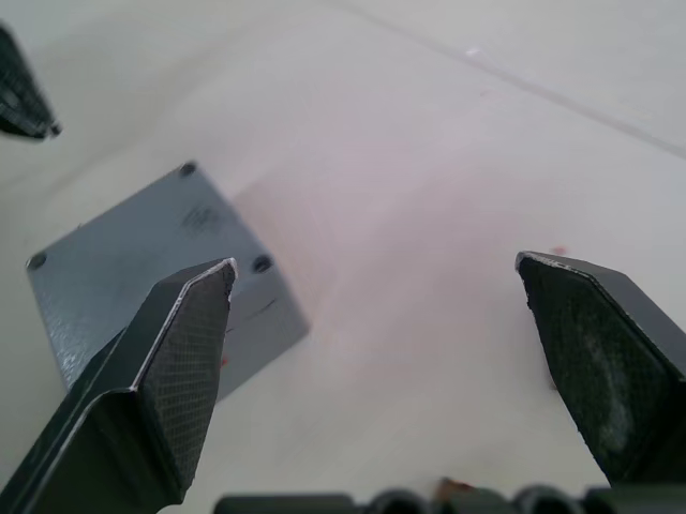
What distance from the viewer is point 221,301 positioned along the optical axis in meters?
0.091

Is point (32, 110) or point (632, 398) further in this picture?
point (32, 110)

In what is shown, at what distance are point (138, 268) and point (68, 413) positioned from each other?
104 mm

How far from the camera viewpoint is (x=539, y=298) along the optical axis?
0.091m

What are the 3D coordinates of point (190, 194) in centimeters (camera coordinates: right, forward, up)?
(-6.1, 17.0, 2.4)

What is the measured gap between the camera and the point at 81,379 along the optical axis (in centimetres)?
5.9

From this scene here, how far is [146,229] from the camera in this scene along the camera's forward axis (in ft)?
0.529

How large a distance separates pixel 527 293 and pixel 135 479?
85 millimetres

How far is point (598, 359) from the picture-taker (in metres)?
0.070

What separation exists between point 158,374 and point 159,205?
12.3 centimetres

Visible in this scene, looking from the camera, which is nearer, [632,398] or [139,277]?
[632,398]

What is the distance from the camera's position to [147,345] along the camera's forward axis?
0.204 feet

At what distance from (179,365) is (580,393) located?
7.0 centimetres

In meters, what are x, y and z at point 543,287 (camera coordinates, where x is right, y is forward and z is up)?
(0.043, 0.088, -0.007)

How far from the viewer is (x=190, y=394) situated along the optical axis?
7.1cm

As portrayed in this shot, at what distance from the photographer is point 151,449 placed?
62 mm

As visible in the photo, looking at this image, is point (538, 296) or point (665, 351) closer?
point (665, 351)

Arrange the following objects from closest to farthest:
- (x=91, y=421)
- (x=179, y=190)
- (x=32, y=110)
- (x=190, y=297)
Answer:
(x=91, y=421) → (x=190, y=297) → (x=32, y=110) → (x=179, y=190)

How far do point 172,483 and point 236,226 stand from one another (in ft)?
0.337

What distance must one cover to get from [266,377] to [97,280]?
0.080 meters

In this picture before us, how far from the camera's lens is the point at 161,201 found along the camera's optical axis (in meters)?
0.169

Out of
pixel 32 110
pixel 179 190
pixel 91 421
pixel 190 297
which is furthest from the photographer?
pixel 179 190

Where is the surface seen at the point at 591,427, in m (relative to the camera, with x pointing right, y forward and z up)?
(0.043, 0.072, -0.030)
